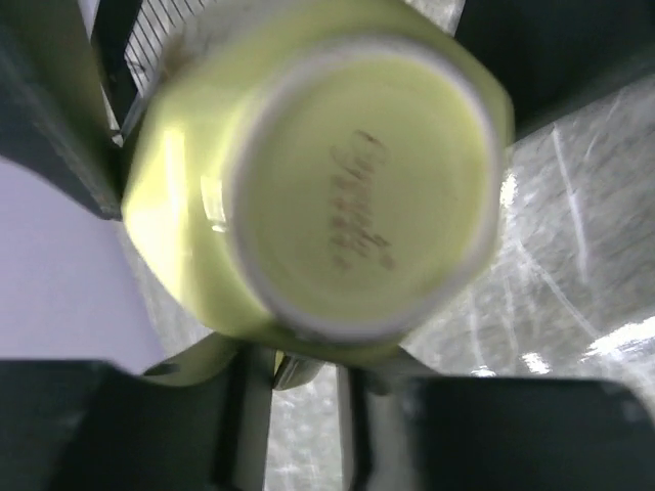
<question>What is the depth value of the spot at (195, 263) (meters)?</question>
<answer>0.062 m</answer>
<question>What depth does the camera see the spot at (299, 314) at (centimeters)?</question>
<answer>6.4 cm</answer>
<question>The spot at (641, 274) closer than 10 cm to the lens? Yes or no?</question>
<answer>no</answer>
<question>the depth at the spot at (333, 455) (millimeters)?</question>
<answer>435 mm</answer>
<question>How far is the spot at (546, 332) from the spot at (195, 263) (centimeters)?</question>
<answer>27.9 cm</answer>
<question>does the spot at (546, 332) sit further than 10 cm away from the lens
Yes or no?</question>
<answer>yes</answer>
